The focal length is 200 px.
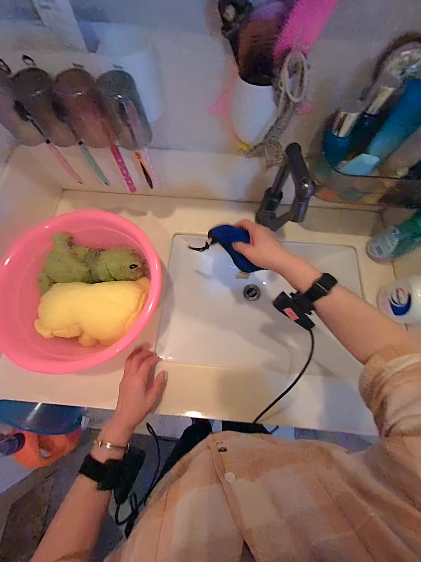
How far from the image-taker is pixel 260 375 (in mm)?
484

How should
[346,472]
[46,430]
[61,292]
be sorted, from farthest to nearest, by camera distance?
[46,430], [61,292], [346,472]

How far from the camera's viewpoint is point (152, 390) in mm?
410

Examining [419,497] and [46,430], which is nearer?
[419,497]

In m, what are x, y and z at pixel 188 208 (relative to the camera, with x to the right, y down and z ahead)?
(-0.066, -0.221, 0.605)

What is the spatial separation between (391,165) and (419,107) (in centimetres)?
8.2

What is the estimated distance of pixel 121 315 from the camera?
0.416m

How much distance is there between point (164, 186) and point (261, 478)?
2.079 ft

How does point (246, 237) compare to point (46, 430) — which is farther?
point (46, 430)

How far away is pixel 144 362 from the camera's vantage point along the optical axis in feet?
1.412

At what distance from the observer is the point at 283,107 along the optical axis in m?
0.314

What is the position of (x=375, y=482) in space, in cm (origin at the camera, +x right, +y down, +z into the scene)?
(16.3, 19.9, 19.6)

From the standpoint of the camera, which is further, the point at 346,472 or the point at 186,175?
the point at 186,175

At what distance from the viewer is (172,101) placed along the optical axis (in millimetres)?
411

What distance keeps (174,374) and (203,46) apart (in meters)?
0.650

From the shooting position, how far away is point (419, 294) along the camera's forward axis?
1.386 feet

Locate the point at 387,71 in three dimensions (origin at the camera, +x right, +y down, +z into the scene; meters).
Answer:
(0.279, -0.329, 0.313)

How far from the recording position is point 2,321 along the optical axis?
40.0 centimetres

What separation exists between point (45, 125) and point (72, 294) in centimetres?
31.1

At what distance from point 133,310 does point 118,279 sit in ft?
0.293

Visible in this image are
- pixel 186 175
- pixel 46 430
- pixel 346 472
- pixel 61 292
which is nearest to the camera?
pixel 346 472

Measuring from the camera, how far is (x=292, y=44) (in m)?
0.271

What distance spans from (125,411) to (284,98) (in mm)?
600
